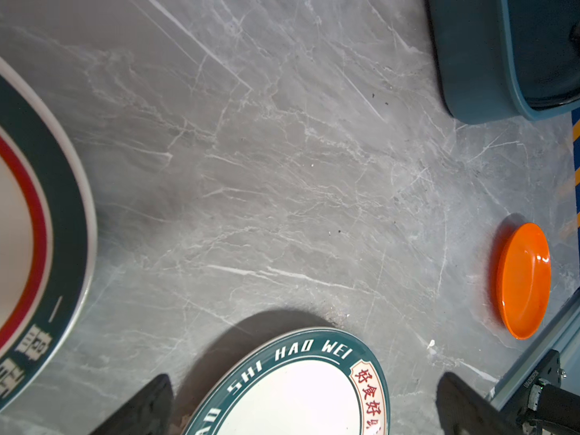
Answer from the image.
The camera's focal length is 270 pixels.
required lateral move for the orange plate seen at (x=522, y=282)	Right.
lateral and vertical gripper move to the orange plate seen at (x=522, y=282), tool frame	32.1 cm to the right, then 14.6 cm down.
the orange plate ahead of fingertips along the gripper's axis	25.8 cm.
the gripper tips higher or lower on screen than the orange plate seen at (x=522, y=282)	Lower.
